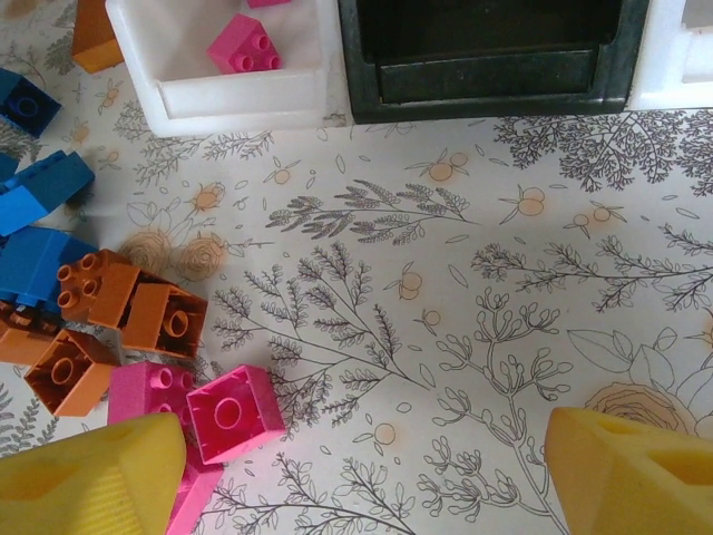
Which vertical edge of the frame is not the closest one to the white container at 164,36, right or left?
=> right
If I poke the pink lego at 236,417 on its left side, will it slide toward the centre of the photo?
=> yes
